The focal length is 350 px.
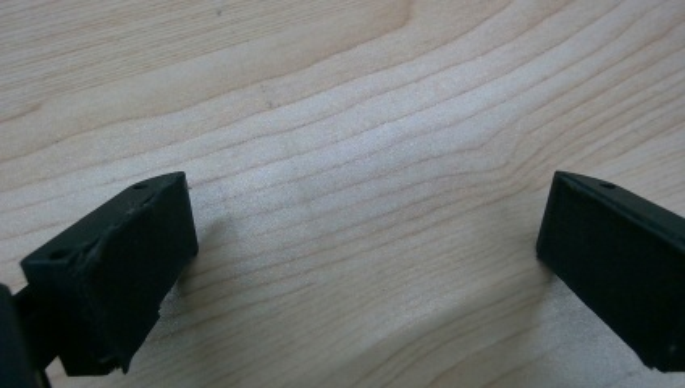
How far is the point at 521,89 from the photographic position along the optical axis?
0.114 metres

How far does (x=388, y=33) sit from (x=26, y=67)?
0.120m

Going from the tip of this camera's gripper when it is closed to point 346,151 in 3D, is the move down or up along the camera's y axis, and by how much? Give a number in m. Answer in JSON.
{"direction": "up", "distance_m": 0.019}

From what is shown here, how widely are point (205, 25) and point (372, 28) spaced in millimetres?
58

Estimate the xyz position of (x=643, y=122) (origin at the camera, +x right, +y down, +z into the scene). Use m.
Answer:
(0.096, -0.023, 0.110)

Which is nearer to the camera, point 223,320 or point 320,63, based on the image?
point 223,320

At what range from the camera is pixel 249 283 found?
0.294 feet

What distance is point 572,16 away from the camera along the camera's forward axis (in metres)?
0.127

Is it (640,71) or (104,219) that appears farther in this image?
(640,71)

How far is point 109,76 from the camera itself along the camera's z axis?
0.369 feet

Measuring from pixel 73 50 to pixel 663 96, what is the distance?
0.644 ft

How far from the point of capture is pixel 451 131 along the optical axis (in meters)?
0.107

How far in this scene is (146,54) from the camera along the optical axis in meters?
0.116

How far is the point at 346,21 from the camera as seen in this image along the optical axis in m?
0.124

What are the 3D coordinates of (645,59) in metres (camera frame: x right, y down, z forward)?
(0.105, -0.046, 0.120)

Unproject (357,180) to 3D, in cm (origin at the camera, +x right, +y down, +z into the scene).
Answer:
(0.5, -0.4, 10.1)

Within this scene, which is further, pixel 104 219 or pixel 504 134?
pixel 504 134

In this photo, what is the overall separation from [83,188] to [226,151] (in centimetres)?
4.1

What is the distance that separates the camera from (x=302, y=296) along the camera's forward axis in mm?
89

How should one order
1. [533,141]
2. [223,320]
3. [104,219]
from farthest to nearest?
[533,141] → [223,320] → [104,219]

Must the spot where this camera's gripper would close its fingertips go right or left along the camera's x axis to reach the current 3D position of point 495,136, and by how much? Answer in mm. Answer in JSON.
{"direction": "right", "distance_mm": 37}

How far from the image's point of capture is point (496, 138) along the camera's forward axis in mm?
107

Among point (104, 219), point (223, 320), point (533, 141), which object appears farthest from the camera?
point (533, 141)

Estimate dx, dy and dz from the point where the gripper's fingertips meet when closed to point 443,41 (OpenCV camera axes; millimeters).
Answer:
(25, -59, 9)

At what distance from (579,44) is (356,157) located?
3.61 inches

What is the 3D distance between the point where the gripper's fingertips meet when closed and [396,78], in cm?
4.5

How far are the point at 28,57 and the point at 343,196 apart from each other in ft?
0.376
